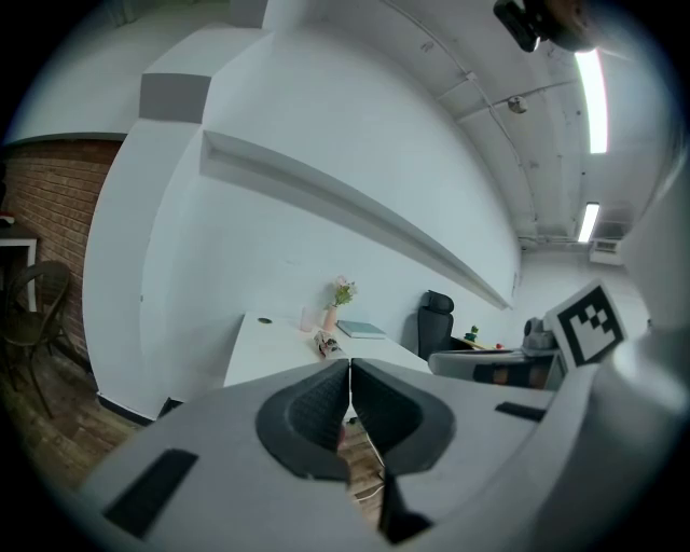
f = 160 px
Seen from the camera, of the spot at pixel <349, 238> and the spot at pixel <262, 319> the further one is the spot at pixel <349, 238>.
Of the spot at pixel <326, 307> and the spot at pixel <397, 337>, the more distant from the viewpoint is the spot at pixel <397, 337>.
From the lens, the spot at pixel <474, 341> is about 1587 mm away.
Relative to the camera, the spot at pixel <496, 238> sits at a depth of 1824 mm.
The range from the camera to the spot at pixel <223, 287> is 667 mm.
